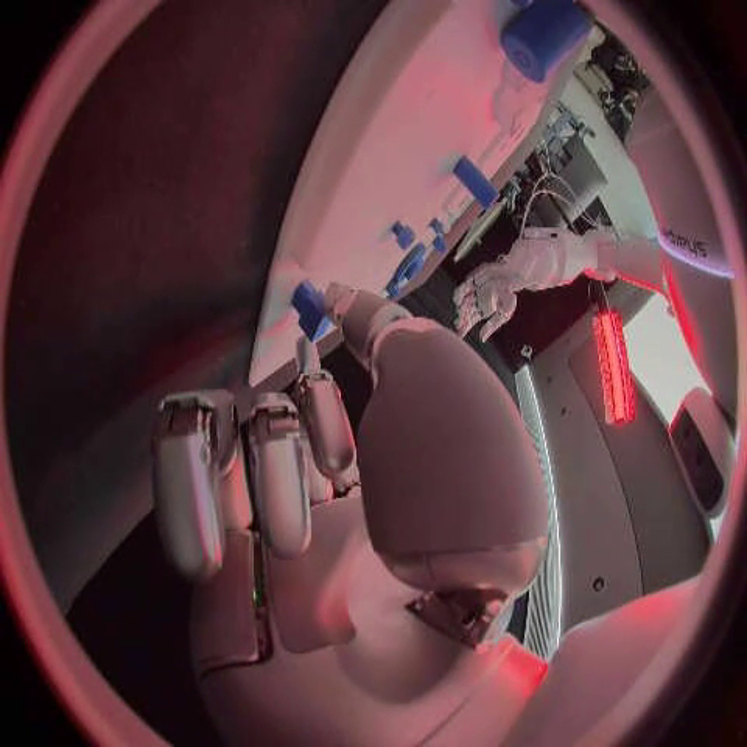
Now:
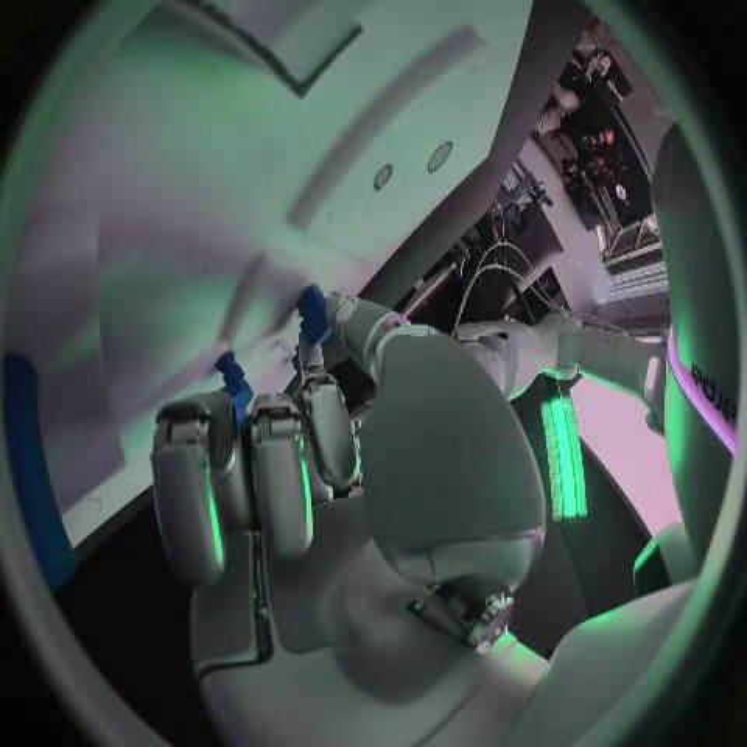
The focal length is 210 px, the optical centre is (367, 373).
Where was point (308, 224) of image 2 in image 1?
[483, 163]
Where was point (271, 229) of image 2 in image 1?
[476, 163]
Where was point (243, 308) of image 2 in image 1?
[458, 192]
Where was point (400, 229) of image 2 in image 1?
[496, 168]
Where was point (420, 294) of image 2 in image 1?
[474, 233]
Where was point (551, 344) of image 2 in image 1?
[592, 252]
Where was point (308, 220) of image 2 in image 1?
[484, 162]
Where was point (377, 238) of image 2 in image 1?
[489, 172]
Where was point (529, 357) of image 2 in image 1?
[574, 252]
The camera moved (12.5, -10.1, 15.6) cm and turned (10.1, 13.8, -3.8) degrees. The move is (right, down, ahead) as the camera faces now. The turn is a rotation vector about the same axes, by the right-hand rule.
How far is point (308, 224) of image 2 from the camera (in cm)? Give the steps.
In image 1: (483, 163)
Lens distortion: too large to triangulate
Depth ~ 8.3 cm
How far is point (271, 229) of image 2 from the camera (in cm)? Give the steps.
In image 1: (476, 163)
Lens distortion: too large to triangulate
Depth ~ 7.3 cm
